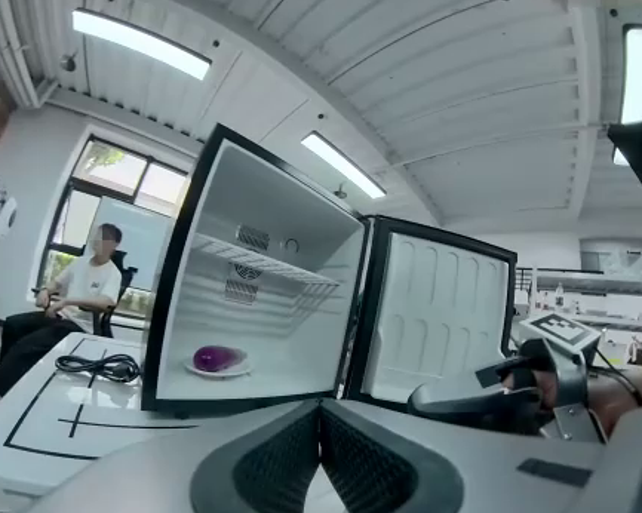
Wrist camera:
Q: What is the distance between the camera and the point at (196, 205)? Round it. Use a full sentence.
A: The estimated depth of the point at (196, 205) from the camera is 1 foot.
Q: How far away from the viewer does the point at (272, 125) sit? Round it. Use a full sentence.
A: The camera is separated from the point at (272, 125) by 8 feet.
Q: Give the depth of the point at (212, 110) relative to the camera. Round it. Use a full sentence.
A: From where the picture was taken, the point at (212, 110) is about 7 feet away.
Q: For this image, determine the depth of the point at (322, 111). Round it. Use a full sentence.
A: Seen from the camera, the point at (322, 111) lies at a depth of 7 feet.
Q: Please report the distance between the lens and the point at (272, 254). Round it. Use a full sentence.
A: In camera coordinates, the point at (272, 254) has a depth of 2 feet.
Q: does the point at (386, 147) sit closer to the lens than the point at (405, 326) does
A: No
